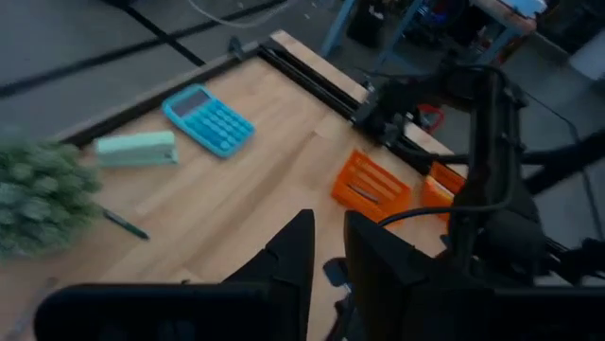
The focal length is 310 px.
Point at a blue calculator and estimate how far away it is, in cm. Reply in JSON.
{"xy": [196, 112], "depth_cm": 59.3}
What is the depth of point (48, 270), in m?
0.38
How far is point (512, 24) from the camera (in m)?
1.89
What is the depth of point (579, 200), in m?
2.89
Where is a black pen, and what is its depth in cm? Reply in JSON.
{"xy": [110, 216], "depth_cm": 44.0}
